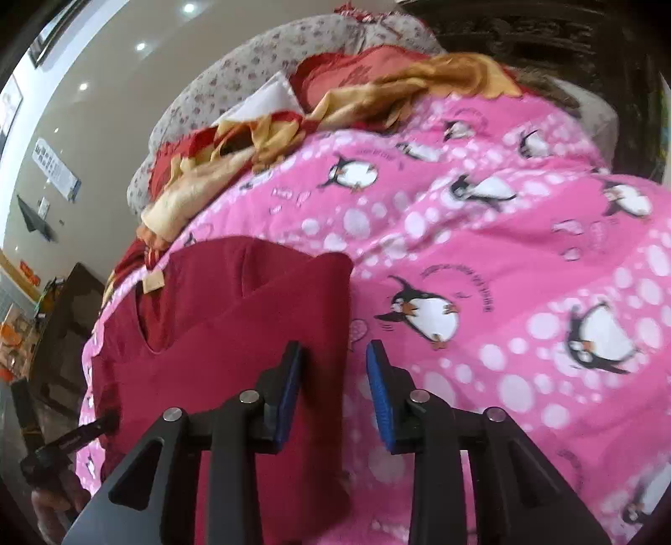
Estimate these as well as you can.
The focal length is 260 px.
The surface at <165, 297> appears at a camera distance of 0.22 meters.
Between the surface at <442, 191> and the surface at <320, 381>, the nearer to the camera turns out to be the surface at <320, 381>.
When the surface at <349, 429> and the surface at <389, 190> are compared by camera distance, the farther is the surface at <389, 190>.
In this image, the depth of the surface at <345, 215> is roughly 0.20 meters.
The range from the camera to the surface at <534, 385> is 0.10 meters.
Taking depth into account, the surface at <345, 215> and the surface at <442, 191> are 0.08 meters apart.
